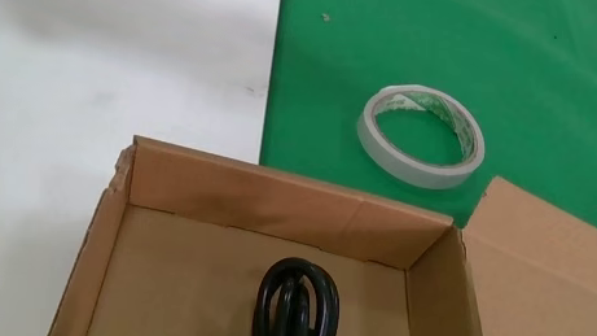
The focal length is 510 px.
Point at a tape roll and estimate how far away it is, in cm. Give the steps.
Position in the image: (425, 174)
Opposite edges: (366, 108), (478, 164)
Apparent size = √((478 − 366)² + (164 − 108)²) = 125 px
Real size ≈ 8.8 cm
Depth = focal length × real size / apparent size = 510 × 8.8 / 125 = 35.9 cm
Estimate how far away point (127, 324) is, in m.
0.251
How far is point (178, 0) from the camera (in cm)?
41.4
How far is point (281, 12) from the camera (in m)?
0.436
